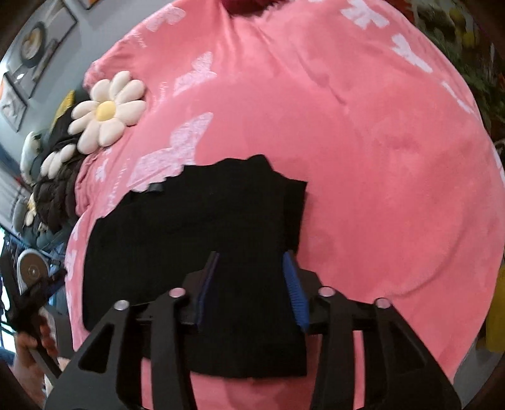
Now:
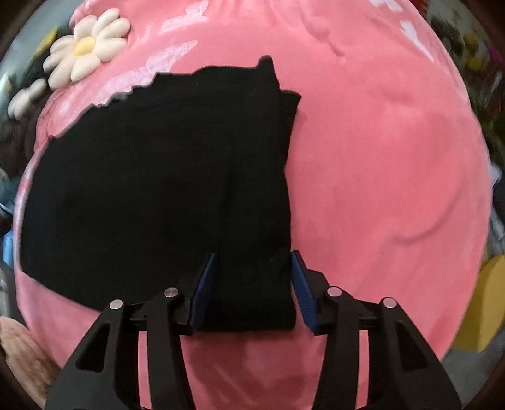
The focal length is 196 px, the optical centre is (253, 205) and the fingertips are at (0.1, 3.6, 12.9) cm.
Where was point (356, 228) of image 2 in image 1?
[359, 291]
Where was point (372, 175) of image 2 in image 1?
[375, 239]
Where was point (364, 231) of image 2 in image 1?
[366, 290]
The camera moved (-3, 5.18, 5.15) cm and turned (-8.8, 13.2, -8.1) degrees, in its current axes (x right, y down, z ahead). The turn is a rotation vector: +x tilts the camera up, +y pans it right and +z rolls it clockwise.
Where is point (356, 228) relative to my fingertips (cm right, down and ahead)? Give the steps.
Match in image 1: (359, 291)
Lens distortion: too large to triangulate
Depth: about 14.2 cm
Right of the camera: about 8.3 cm
Down from the camera: about 1.9 cm
From the fingertips = (right, down, depth) - fingertips = (8.3, 1.9, 14.2) - (0.1, 3.6, 12.9) = (8.2, -1.7, 1.3) cm
Would the fingertips close on that exact spot? no
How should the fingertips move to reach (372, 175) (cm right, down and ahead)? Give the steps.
Match in image 1: (375, 239)
Lens distortion: significant, but it mostly cancels in the depth
Without the rotation = (375, 239) rotated by (8.8, -13.2, 8.1) degrees = (315, 219)
Shift in x = 315 - 372 = -57 px
Pixels from centre = 315 - 253 = 62 px
Depth = (focal length * move right - pixels from centre * move ahead) / shift = (196 * (-3) - 62 * 5.15) / (-57) = (-588 - 319.3) / (-57) = -907.3 / (-57) = 15.9 cm
Right of the camera: about 11.3 cm
Down from the camera: about -2.9 cm
From the fingertips = (right, down, depth) - fingertips = (11.3, -2.9, 15.9) - (0.1, 3.6, 12.9) = (11.2, -6.5, 3.0) cm
Would the fingertips close on that exact spot? no
